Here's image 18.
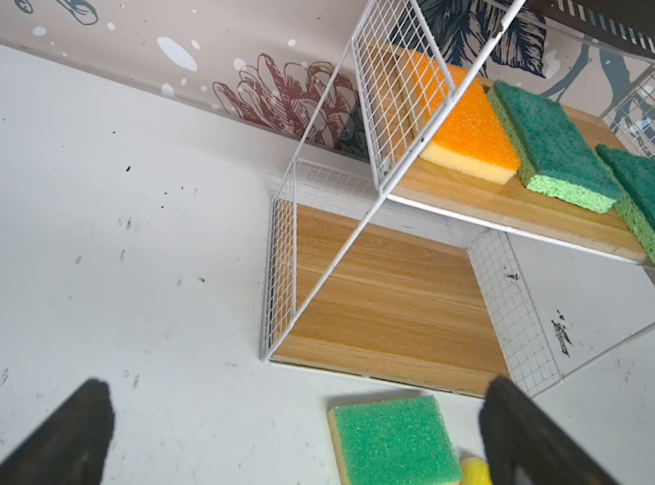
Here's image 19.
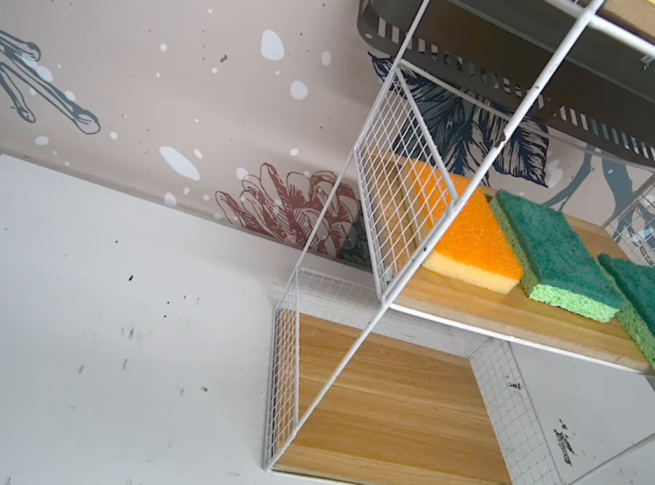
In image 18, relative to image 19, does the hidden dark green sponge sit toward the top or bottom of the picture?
top
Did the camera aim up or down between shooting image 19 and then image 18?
down
